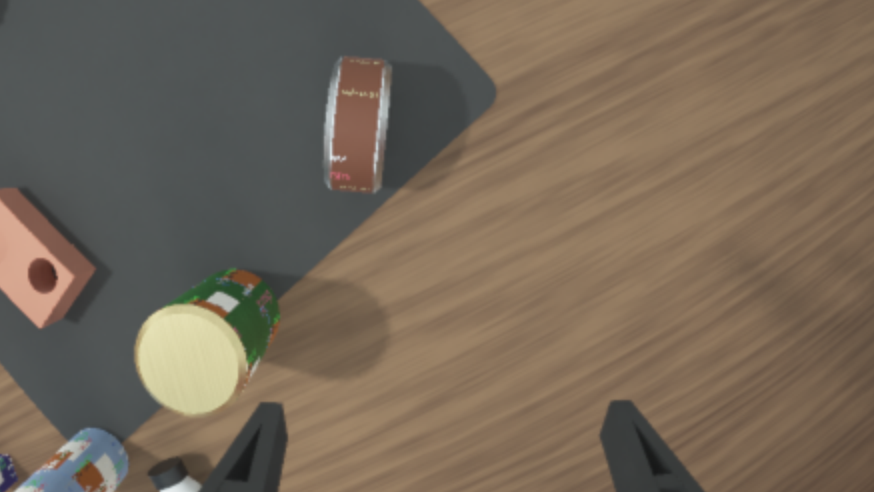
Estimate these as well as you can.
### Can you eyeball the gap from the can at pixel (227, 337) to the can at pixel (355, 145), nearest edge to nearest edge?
approximately 8.5 centimetres

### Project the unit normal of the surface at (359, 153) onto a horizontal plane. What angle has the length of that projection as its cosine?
approximately 64°

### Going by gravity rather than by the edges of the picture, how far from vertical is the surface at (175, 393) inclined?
approximately 89°

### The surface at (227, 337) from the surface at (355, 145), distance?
approximately 12.8 centimetres

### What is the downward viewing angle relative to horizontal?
approximately 81°

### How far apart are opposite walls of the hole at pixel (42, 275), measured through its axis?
approximately 2.7 centimetres

